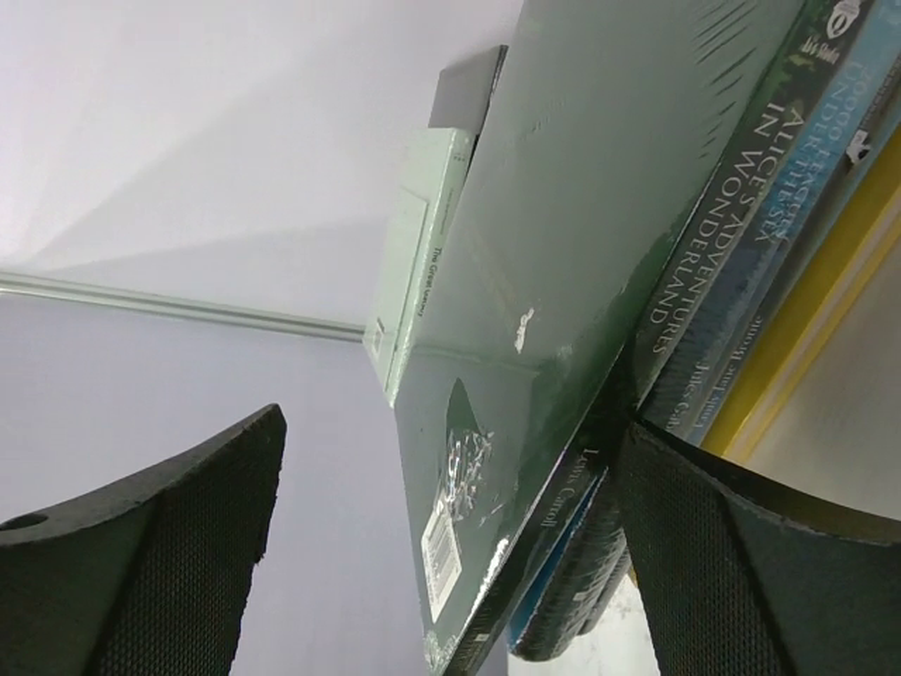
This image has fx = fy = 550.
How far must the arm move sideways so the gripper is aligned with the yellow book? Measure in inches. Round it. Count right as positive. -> 5
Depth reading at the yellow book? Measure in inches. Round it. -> 6
